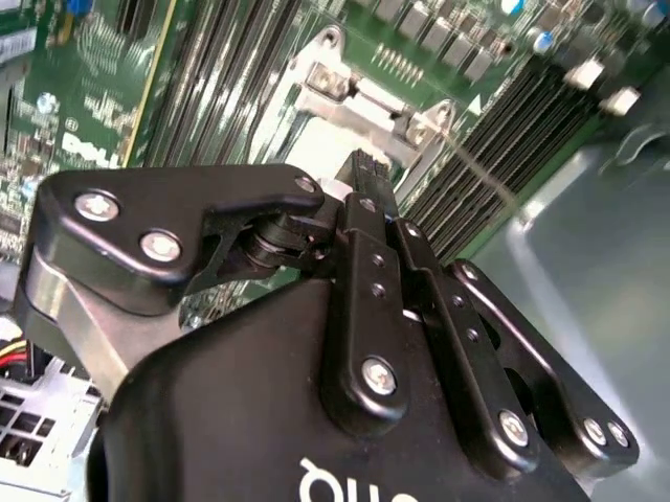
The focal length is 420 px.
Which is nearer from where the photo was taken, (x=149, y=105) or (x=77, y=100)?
(x=149, y=105)

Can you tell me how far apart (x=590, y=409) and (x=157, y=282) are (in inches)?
3.87

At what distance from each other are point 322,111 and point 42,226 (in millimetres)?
125

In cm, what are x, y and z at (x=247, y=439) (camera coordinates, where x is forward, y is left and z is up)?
(5.6, 1.2, -2.6)

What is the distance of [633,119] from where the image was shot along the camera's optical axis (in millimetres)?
170

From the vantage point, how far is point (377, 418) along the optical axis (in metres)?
0.063

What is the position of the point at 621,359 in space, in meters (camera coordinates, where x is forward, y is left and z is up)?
(0.140, -0.098, -0.037)

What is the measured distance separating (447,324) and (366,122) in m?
0.110

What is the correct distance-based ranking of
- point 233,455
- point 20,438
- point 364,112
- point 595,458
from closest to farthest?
point 233,455 → point 595,458 → point 364,112 → point 20,438

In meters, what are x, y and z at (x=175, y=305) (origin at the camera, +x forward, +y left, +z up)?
(0.078, 0.029, -0.011)

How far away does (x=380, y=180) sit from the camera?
0.158 metres

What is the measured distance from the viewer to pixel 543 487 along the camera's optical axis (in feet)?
0.241

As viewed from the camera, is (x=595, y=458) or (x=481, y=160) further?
(x=481, y=160)

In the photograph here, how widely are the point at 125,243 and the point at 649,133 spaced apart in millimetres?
187

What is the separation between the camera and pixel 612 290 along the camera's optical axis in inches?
6.02

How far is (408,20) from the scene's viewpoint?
0.151 m

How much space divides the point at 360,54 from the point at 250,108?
0.167 ft

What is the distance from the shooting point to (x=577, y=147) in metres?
0.188

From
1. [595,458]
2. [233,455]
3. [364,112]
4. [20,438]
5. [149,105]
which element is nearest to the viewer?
[233,455]

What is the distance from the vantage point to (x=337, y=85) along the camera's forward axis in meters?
0.168

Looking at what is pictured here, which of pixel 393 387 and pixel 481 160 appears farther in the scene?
pixel 481 160

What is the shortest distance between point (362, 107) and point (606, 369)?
0.134 m

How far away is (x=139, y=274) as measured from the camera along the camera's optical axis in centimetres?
6.8
